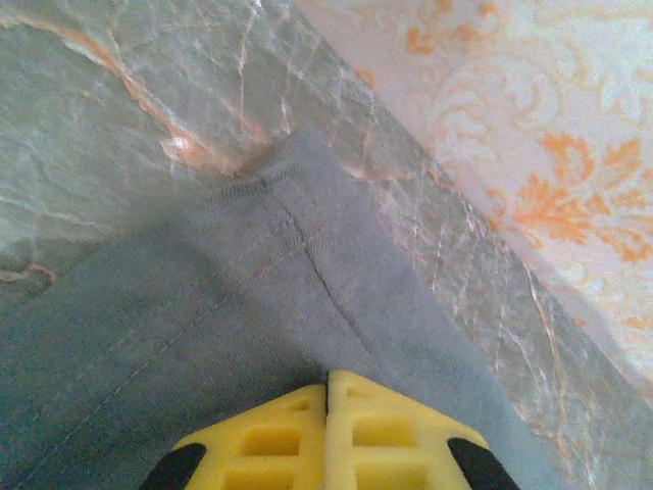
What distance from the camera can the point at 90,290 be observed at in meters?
0.074

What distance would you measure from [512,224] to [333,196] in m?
0.076

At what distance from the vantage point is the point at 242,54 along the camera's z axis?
91mm

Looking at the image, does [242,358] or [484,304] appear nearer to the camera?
[242,358]

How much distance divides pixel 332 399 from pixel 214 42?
79 mm

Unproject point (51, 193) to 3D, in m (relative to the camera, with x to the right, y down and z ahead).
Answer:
(-0.046, -0.009, 0.068)

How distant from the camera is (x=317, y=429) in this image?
0.226 feet

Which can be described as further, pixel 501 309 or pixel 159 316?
pixel 501 309

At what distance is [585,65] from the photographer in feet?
0.296

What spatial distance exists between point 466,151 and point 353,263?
0.055 metres

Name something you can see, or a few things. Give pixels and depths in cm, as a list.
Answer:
- patterned wall (530,123): 10.8 cm
- t-shirt (204,305): 8.4 cm

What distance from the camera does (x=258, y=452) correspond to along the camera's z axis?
0.070 m

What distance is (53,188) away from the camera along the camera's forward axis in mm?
69

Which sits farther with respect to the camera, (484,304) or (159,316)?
(484,304)

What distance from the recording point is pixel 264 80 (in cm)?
9.4

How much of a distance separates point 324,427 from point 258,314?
0.096 feet

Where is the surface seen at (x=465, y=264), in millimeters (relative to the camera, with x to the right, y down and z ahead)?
(46, 6, 129)

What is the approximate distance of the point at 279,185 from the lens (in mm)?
95
